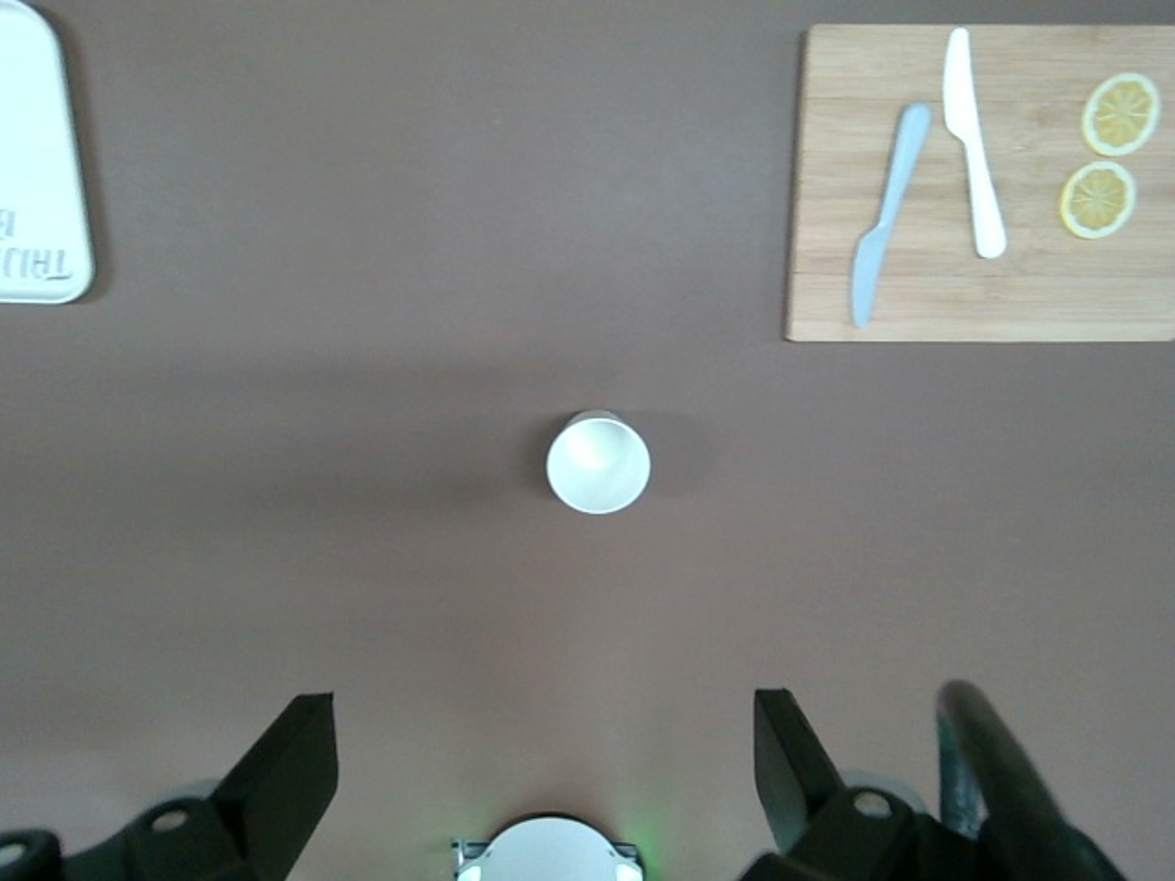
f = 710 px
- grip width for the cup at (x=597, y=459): 8 centimetres
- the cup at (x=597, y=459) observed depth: 60 centimetres
